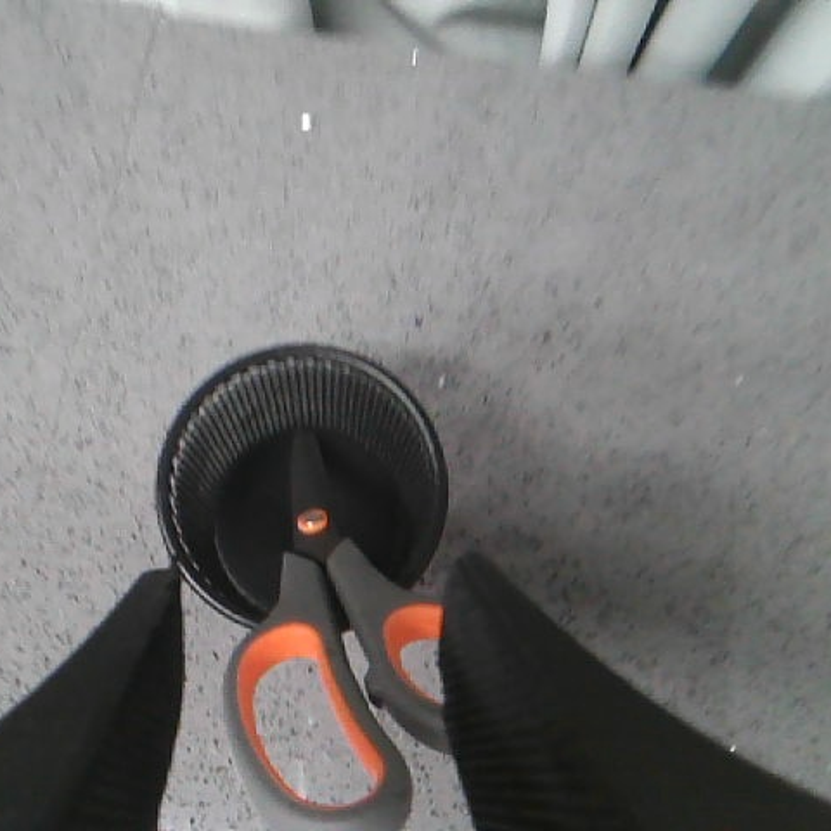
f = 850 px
Q: Right or left: which way to slide the gripper toward the scissors?
A: Right.
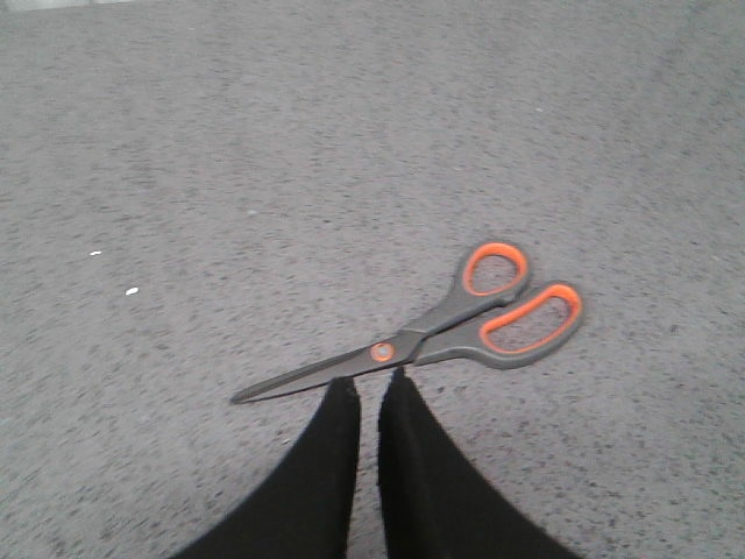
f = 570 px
Q: Right or left: which way to slide the gripper toward the scissors?
A: Right.
